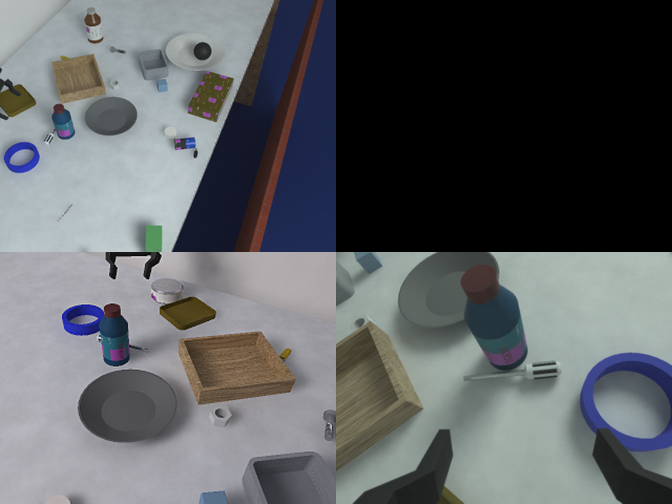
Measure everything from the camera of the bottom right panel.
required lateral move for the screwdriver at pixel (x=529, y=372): right
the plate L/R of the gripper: left
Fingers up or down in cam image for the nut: up
